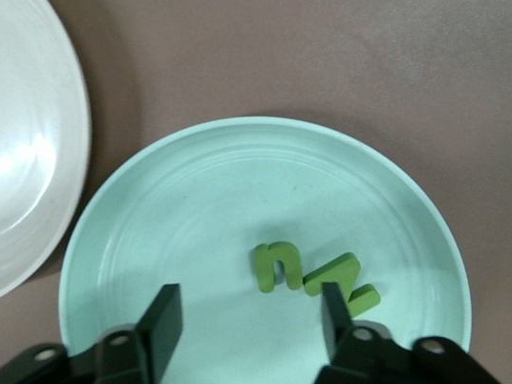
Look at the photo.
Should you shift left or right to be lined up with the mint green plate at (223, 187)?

left

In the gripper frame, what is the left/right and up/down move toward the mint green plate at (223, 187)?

left 1.6 cm, up 4.3 cm

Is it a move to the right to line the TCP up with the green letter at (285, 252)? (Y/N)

Y

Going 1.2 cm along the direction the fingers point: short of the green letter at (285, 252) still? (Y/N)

Y

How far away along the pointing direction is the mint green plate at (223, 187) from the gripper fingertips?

3.4 cm

